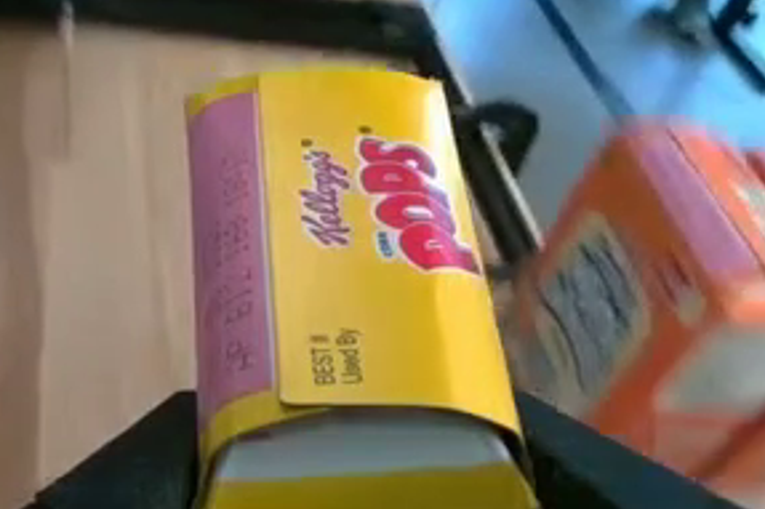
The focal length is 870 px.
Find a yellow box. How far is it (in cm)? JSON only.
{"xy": [369, 505], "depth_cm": 8.6}
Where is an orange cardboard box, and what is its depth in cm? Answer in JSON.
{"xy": [681, 310], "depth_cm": 22.1}
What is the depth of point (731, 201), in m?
0.229
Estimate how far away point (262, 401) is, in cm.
8.6
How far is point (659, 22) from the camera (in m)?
3.127
